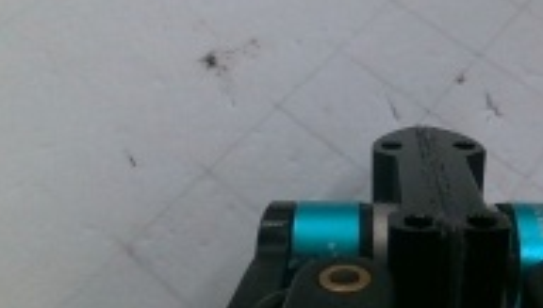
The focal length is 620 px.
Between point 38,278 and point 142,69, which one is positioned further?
point 142,69

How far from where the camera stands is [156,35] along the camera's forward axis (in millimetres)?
136

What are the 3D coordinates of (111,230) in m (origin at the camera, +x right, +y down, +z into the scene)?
(-0.027, 0.013, 0.113)

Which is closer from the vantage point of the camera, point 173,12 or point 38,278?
point 38,278

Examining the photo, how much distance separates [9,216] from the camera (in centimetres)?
11.5

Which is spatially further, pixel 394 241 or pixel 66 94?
pixel 66 94

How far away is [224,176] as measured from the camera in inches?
4.62

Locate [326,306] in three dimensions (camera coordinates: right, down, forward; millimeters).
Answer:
(6, 16, 62)

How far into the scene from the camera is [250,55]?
0.434 feet

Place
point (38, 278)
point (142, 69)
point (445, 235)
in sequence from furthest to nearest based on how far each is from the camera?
point (142, 69), point (38, 278), point (445, 235)

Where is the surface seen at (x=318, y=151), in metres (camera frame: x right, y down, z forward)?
(0.009, -0.001, 0.119)

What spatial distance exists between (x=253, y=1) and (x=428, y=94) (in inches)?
1.78

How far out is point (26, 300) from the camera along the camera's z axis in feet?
0.351

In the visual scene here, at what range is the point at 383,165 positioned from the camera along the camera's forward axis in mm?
89

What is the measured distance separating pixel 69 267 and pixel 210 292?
0.024m

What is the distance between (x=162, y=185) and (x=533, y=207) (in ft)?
0.220

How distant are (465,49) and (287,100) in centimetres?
4.2

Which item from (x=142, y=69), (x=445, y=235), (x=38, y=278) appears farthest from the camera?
(x=142, y=69)

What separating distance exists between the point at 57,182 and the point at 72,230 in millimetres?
10

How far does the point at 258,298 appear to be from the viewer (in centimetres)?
7.4

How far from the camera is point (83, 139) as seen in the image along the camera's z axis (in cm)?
12.3

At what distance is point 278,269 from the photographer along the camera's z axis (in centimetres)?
7.8

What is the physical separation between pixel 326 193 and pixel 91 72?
2.15 inches
